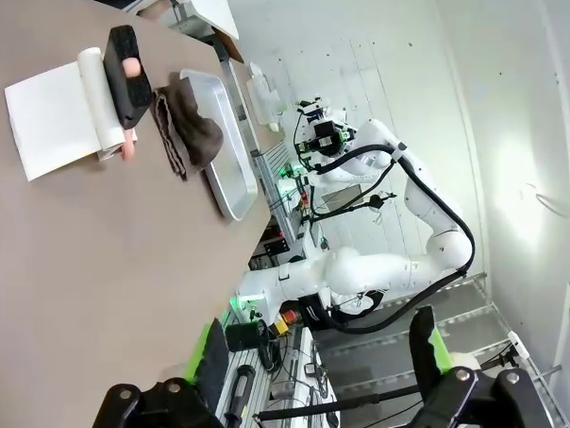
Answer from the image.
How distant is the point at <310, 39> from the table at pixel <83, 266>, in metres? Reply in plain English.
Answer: Straight line: 3.83 metres.
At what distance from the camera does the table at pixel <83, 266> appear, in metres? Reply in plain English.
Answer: Roughly 0.32 metres from the viewpoint.
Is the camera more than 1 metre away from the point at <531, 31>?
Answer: yep
